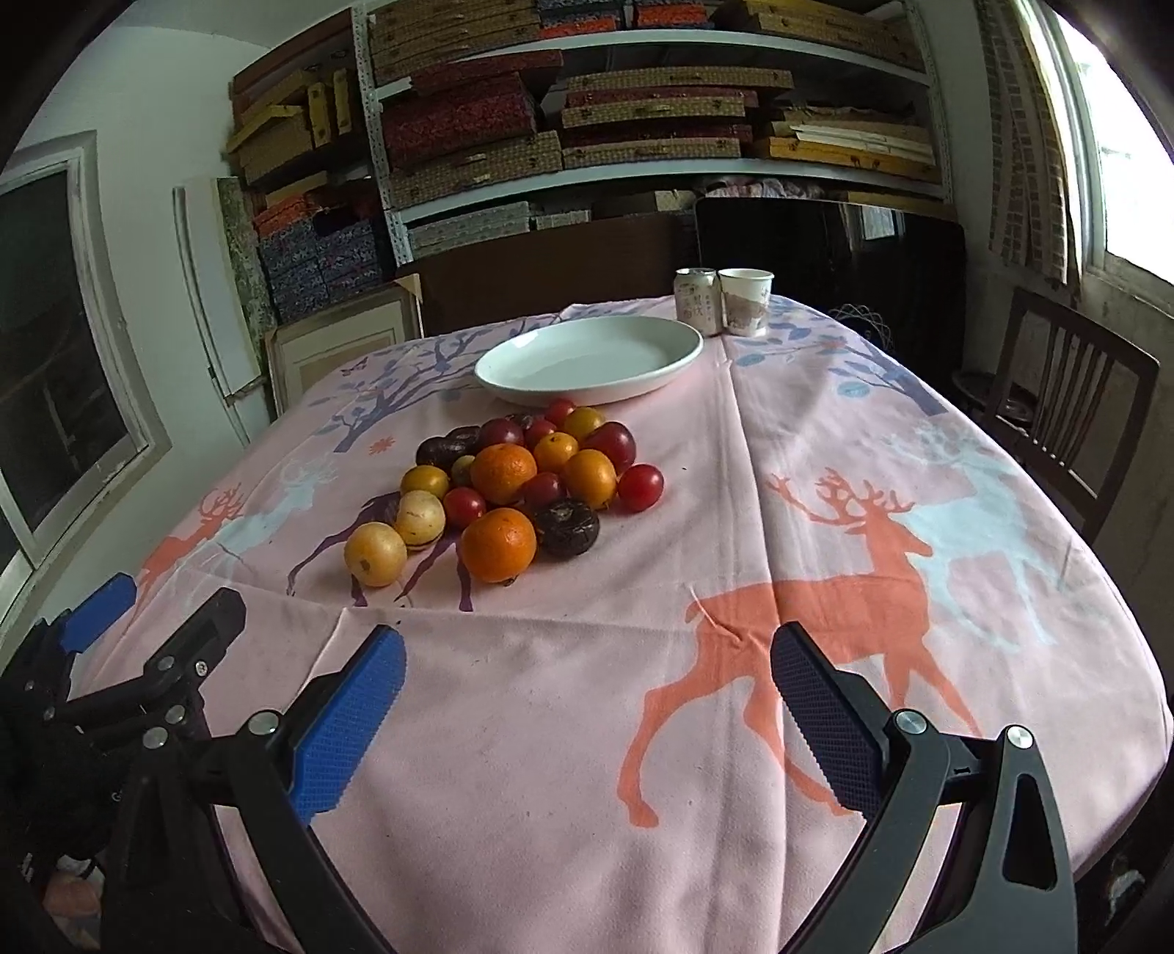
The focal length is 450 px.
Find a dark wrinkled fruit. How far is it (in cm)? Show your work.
Location: (569, 525)
Edge pixels: (537, 536), (599, 520)
Apparent size = sqrt((599 - 537)^2 + (536 - 520)^2) = 64 px
True size ≈ 3.8 cm
Distance = focal length * true size / apparent size = 450 * 3.8 / 64 = 26.7 cm
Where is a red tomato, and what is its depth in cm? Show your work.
Location: (642, 485)
Edge pixels: (624, 503), (658, 470)
Apparent size = sqrt((658 - 624)^2 + (503 - 470)^2) = 47 px
True size ≈ 3.1 cm
Distance = focal length * true size / apparent size = 450 * 3.1 / 47 = 29.7 cm
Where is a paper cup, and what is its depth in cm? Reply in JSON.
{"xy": [743, 286], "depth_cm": 50.6}
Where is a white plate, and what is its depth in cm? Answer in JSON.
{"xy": [605, 359], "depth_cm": 52.8}
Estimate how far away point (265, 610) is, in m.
0.26
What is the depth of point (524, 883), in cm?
11.9
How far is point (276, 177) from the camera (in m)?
1.06
